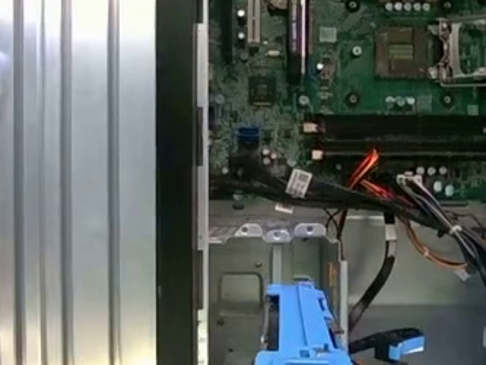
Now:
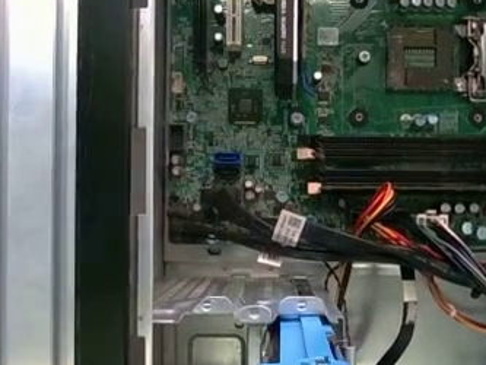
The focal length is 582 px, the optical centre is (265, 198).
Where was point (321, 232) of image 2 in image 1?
[324, 186]
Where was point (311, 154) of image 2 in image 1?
[315, 128]
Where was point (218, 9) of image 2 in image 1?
[240, 13]
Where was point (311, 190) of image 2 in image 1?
[315, 156]
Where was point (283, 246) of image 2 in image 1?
[294, 197]
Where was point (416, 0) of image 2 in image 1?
[398, 5]
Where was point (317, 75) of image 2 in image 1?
[319, 66]
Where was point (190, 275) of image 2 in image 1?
[220, 224]
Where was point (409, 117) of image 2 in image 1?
[392, 99]
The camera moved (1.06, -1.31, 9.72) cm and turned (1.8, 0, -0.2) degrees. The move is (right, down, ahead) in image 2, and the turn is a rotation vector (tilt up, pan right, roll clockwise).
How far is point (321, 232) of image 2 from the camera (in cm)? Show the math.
In image 1: (324, 186)
Lens distortion: small
Without the rotation = (324, 186) rotated by (-1.8, 0, 0.2) degrees = (324, 204)
Parallax in y = 204 - 232 = -28 px
Pixels from centre = 204 - 198 = 6 px
Depth = (focal length * move down - pixels from centre * move ahead) / parallax = (582 * (-1.31) - 6 * 9.72) / (-28) = (-762.42 - 58.32) / (-28) = -820.74 / (-28) = 29.3 cm
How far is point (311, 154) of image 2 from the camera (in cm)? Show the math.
In image 1: (315, 128)
Lens distortion: small
Without the rotation = (315, 128) rotated by (-1.8, 0, 0.2) degrees = (315, 147)
Parallax in y = 147 - 154 = -7 px, too small to triangulate
Depth ~ 34.7 cm
